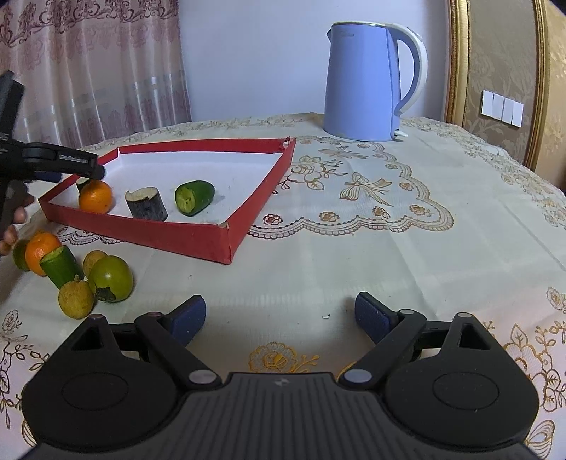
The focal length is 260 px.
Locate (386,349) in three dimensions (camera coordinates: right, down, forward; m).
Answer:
(0.030, 0.032, 0.067)

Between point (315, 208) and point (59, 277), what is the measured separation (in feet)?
0.791

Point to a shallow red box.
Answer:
[149,234]

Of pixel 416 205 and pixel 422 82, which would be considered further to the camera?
pixel 422 82

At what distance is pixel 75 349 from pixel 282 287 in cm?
13.4

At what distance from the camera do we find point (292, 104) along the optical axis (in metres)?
1.045

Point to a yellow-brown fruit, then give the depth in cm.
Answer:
(75,296), 14.1 cm

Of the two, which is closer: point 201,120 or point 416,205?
point 416,205

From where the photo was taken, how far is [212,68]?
1057mm

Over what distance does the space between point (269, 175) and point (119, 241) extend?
159 millimetres

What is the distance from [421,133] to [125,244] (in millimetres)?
586

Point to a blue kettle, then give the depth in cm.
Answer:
(368, 81), 38.6 cm

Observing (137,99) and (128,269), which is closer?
(128,269)

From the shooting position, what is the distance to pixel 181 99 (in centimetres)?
118.6

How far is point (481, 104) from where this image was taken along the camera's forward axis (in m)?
0.608

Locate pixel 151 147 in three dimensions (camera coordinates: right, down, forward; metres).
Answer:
(-0.204, -0.141, 0.370)

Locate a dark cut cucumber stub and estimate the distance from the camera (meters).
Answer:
(146,203), 0.222 meters

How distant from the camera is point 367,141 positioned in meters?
0.439

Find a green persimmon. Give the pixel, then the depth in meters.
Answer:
(110,279), 0.151 meters

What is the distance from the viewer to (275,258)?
7.88 inches

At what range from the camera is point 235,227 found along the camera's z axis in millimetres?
194

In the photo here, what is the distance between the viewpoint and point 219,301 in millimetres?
167
